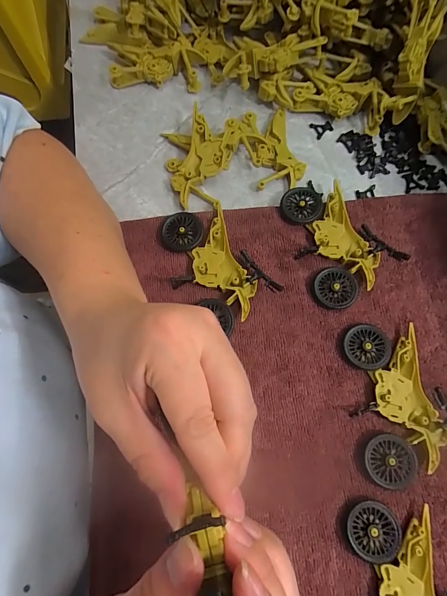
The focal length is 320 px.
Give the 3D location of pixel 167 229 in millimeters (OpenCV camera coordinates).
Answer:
(-50, -61, 290)

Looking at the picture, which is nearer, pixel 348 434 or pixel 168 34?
pixel 348 434

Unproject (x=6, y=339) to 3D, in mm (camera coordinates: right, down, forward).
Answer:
(-144, 28, 214)

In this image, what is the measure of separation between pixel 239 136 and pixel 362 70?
0.16 metres

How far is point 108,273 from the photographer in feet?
0.64

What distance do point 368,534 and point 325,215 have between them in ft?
0.83

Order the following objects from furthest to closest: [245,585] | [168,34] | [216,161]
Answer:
[168,34], [216,161], [245,585]

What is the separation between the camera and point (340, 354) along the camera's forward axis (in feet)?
0.88

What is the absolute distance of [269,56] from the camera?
315 millimetres

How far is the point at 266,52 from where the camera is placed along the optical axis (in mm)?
314

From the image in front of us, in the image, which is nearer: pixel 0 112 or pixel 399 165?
pixel 0 112

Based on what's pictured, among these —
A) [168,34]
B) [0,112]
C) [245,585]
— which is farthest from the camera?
[168,34]

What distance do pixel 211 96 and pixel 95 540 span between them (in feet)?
1.39

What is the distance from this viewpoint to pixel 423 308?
0.28 m

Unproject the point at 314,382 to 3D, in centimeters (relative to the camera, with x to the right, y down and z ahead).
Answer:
(7.4, 6.9, 26.2)

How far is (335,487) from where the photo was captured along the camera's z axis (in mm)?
238

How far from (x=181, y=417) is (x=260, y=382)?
5.64 inches

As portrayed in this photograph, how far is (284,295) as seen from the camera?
0.922ft

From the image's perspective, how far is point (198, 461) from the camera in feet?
0.42

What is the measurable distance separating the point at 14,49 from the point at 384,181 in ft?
1.49

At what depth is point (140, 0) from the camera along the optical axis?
0.38 metres

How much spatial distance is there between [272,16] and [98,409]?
0.42 metres

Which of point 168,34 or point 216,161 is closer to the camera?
point 216,161
